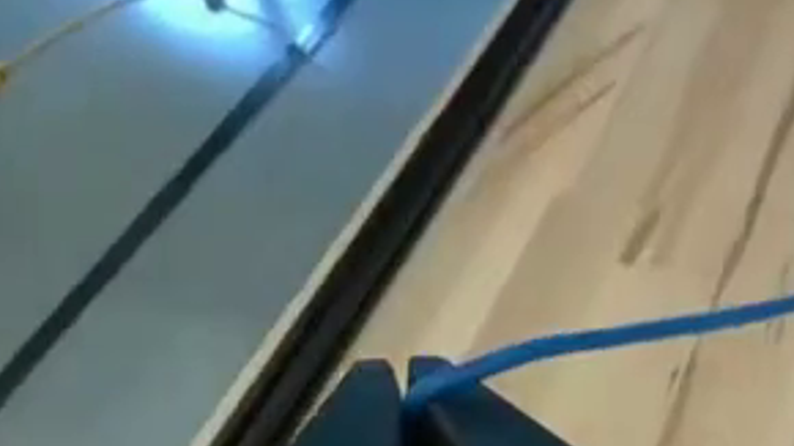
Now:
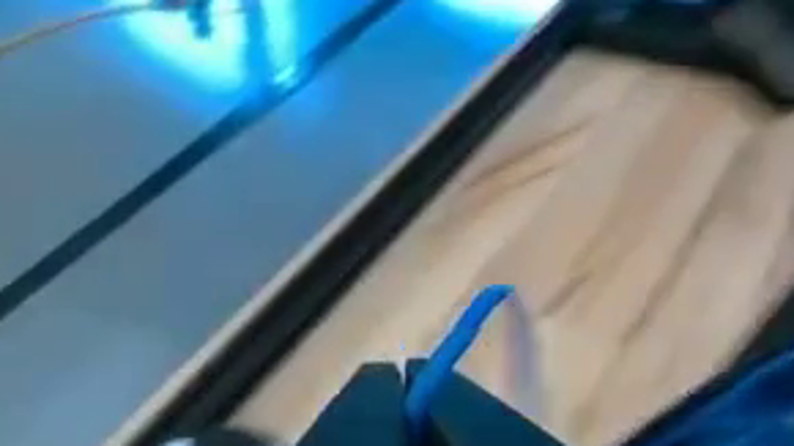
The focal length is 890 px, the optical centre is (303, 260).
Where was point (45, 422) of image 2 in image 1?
[126, 427]
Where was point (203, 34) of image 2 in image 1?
[216, 6]
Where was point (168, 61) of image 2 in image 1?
[185, 41]
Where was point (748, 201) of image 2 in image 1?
out of view
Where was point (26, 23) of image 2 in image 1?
[39, 29]
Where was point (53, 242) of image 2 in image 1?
[103, 245]
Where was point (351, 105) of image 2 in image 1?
[378, 51]
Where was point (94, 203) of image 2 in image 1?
[137, 199]
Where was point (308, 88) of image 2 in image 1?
[331, 42]
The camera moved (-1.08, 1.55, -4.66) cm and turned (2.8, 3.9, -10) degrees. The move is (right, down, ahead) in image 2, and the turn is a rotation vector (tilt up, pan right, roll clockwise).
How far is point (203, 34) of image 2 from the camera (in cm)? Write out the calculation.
Same point in image 1: (216, 6)
Lens distortion: small
Without the rotation = (216, 6) rotated by (-2.8, -3.9, 10) degrees = (198, 34)
Shift in x = 198 - 203 = -5 px, too small to triangulate
Estimated depth ≈ 267.1 cm
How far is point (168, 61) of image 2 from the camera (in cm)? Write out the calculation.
Same point in image 1: (185, 41)
Lens distortion: small
Without the rotation = (185, 41) rotated by (-2.8, -3.9, 10) degrees = (161, 62)
Shift in x = 161 - 168 = -7 px, too small to triangulate
Estimated depth ≈ 255.5 cm
